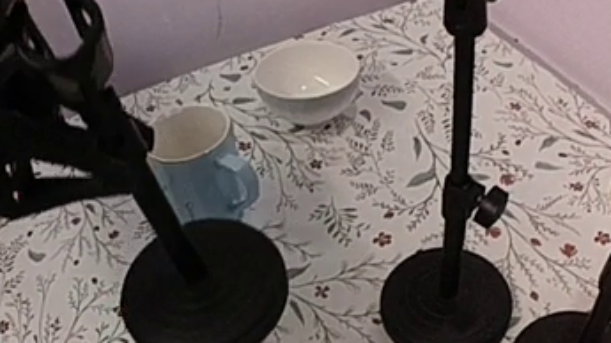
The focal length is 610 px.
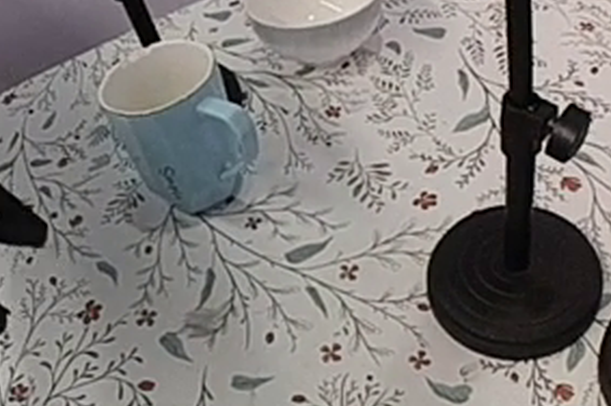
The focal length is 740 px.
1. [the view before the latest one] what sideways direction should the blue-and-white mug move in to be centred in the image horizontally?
right
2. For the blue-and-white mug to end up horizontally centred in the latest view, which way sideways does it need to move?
right
